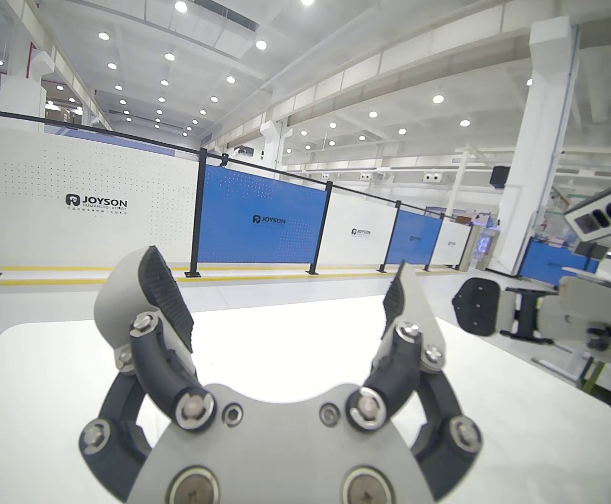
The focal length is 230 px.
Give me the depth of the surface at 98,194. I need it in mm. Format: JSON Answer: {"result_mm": 1691}
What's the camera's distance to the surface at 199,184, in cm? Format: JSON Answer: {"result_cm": 198.4}
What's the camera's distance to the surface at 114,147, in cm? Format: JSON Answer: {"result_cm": 165.2}
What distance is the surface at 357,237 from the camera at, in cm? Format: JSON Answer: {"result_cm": 321.9}
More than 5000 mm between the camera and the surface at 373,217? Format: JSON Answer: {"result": false}
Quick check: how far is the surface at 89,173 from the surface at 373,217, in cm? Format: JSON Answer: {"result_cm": 315.1}
